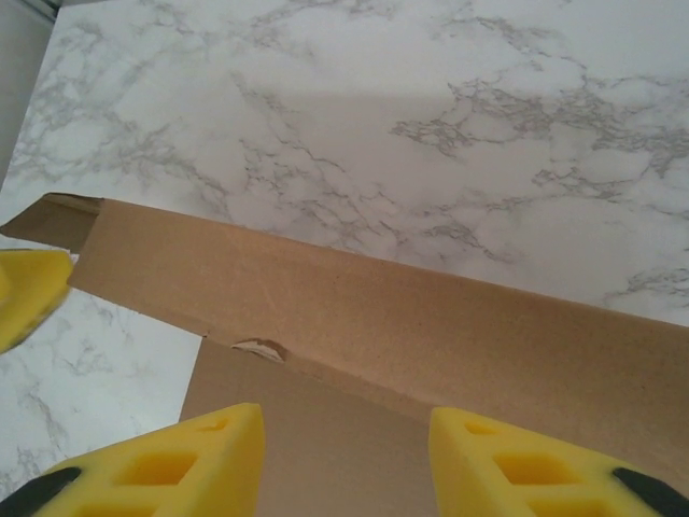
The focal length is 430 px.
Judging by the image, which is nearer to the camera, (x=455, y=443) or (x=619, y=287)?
(x=455, y=443)

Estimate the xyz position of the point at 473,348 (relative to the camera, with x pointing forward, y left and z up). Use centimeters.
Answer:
(13.2, -4.0, -2.7)

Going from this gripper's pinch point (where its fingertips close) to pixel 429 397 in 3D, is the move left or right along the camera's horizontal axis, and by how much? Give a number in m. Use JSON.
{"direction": "right", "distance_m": 0.026}

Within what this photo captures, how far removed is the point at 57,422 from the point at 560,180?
0.523 meters

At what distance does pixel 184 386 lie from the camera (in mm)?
380

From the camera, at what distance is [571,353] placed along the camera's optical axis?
0.122 metres

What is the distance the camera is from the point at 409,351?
13.8cm

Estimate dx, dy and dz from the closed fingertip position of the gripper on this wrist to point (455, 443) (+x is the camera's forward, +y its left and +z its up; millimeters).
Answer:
(-20, -19, 5)

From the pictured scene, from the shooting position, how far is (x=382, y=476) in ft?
0.956

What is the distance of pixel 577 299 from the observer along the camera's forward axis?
26.6 centimetres

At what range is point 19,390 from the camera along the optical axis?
1.559 feet

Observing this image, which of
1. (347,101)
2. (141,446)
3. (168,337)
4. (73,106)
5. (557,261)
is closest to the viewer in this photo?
(141,446)

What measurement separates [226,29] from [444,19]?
23.7 centimetres

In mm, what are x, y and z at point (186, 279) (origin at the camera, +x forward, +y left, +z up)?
(182, 68, -7)

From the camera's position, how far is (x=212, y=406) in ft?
1.174

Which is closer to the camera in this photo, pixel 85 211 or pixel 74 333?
pixel 85 211

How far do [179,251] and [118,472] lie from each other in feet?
0.441

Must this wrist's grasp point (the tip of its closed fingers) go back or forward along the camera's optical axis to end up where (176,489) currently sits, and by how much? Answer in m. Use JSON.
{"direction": "back", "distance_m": 0.034}

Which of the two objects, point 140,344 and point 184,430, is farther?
point 140,344

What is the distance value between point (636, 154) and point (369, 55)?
0.221 meters

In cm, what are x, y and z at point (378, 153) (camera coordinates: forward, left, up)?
(34.4, -2.8, 8.8)

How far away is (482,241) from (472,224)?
1.5 centimetres

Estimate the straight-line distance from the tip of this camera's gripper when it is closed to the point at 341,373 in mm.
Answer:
52

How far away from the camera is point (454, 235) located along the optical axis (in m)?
0.305

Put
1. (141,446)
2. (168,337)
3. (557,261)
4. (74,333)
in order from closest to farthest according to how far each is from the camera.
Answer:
(141,446) → (557,261) → (168,337) → (74,333)

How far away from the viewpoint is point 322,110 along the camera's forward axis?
1.230 ft

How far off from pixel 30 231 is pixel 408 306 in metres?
0.240
